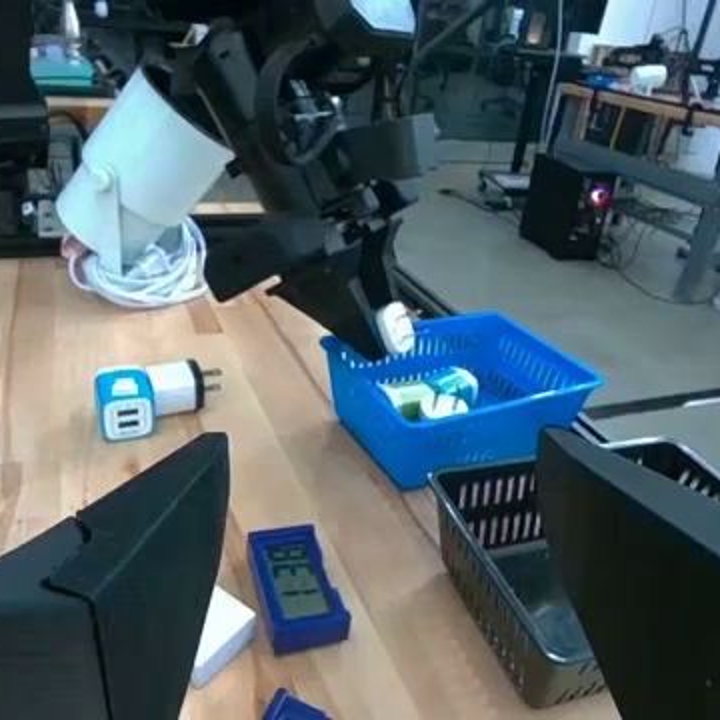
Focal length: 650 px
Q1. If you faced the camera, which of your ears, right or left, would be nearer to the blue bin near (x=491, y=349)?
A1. left

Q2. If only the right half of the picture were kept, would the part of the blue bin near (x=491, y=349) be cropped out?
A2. no

